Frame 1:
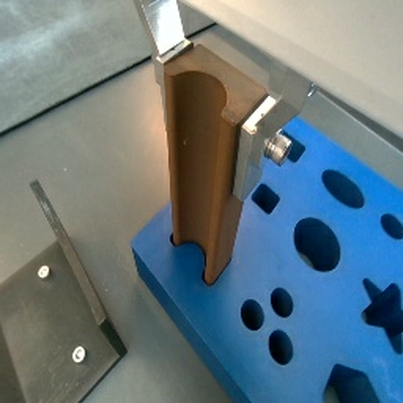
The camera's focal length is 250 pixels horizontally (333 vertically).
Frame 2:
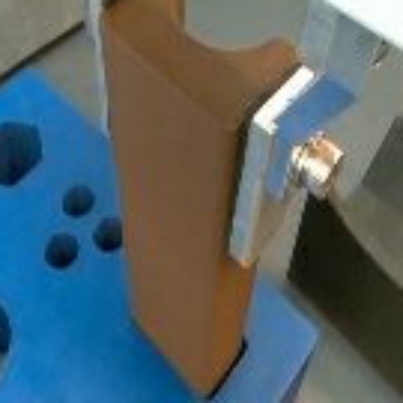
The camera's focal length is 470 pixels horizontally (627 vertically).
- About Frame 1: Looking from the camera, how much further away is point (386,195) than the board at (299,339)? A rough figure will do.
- About 3 inches further away.
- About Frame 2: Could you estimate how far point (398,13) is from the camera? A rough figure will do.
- 3 inches from the camera.
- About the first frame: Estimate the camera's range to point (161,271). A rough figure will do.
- Approximately 8 inches.
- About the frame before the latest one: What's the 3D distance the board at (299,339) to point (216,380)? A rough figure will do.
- approx 3 inches
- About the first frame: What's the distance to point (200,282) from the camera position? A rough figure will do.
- I'd estimate 8 inches.
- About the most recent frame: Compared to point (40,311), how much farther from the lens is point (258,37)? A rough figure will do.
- Roughly 8 inches farther from the camera.
